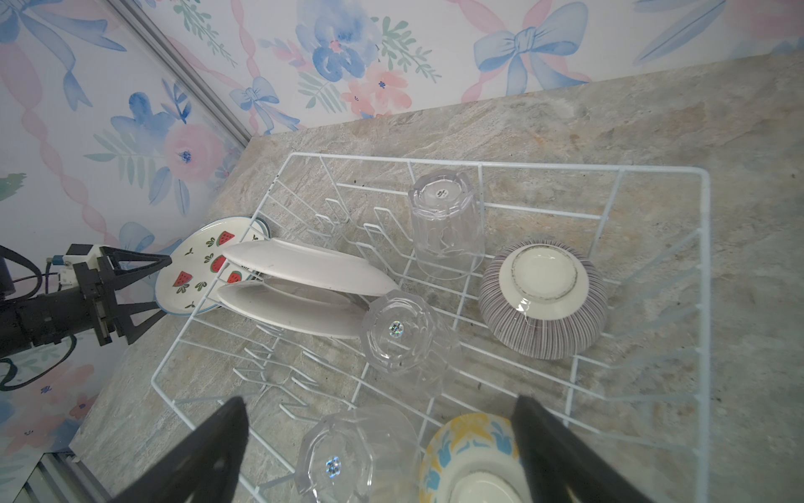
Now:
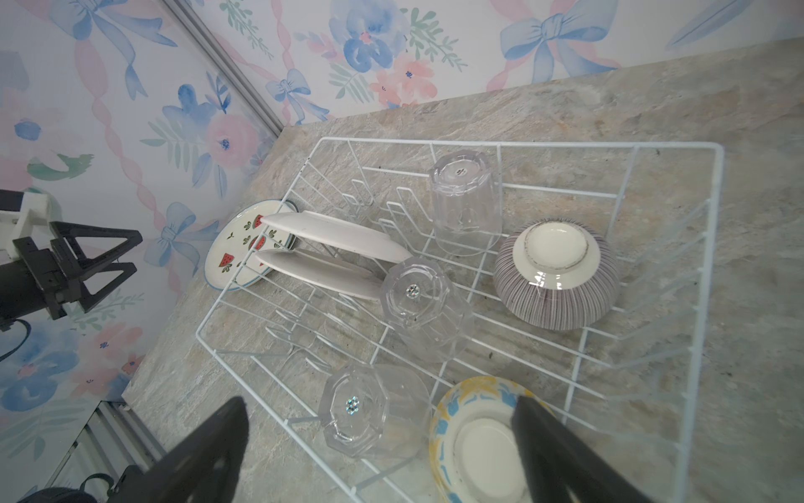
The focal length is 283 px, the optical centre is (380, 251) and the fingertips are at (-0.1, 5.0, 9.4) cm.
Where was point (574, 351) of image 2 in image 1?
[566, 382]
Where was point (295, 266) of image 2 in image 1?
[263, 305]
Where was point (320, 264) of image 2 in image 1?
[292, 299]
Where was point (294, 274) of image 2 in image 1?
[262, 316]
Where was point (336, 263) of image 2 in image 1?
[310, 296]
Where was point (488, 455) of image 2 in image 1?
out of view
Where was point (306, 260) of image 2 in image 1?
[275, 295]
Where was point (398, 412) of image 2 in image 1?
[384, 464]
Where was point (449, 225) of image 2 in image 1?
[431, 248]
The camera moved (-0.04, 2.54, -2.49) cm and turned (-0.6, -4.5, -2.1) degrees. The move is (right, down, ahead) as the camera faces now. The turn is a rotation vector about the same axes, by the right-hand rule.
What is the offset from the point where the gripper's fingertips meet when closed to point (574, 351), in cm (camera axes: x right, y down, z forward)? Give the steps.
Same point in image 1: (566, 382)
Lens distortion: small
Corrected for the turn = (566, 382) rotated by (0.6, 4.5, 2.1) degrees = (593, 393)
Shift in y = 393 - 351 = 42 px
Pixels from centre = 393 - 251 = 142 px
Depth = (focal length · move down - pixels from centre · move ahead) / shift = (283 · 2.54 - 142 · (-2.49)) / 42 = (718.82 - (-353.58)) / 42 = 1072.4 / 42 = 25.5 cm
Right of the camera ≈ 17.7 cm
Down from the camera ≈ 8.5 cm
From the fingertips = (right, down, depth) - fingertips = (17.7, 8.5, 25.5) - (-0.1, 5.0, 9.4) = (17.8, 3.5, 16.1) cm
Would closing now pinch that exact spot? no
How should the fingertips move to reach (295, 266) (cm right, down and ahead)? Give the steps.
Same point in image 1: (263, 305)
Lens distortion: small
Corrected for the turn = (263, 305) rotated by (0.6, 4.5, 2.1) degrees = (287, 297)
Shift in y = 297 - 266 = 31 px
Pixels from centre = 297 - 251 = 46 px
Depth = (focal length · move down - pixels from centre · move ahead) / shift = (283 · 2.54 - 46 · (-2.49)) / 31 = (718.82 - (-114.54)) / 31 = 833.36 / 31 = 26.9 cm
Right of the camera = (x - centre x) · depth / focal length = (295 - 380) · 26.9 / 283 = -8.1 cm
Down from the camera = (y - centre y) · depth / focal length = (266 - 251) · 26.9 / 283 = 1.4 cm
From the fingertips = (right, down, depth) - fingertips = (-8.1, 1.4, 26.9) - (-0.1, 5.0, 9.4) = (-8.0, -3.6, 17.5) cm
Would closing now pinch that exact spot? no
